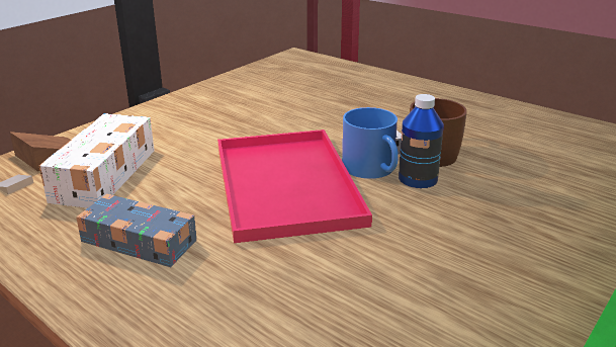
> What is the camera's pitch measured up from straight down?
61 degrees
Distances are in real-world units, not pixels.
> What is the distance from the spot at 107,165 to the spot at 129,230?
18 centimetres
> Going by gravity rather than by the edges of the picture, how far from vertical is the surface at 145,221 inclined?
90 degrees
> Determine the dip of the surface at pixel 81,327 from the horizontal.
0 degrees
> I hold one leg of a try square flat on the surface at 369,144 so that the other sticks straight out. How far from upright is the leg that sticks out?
90 degrees
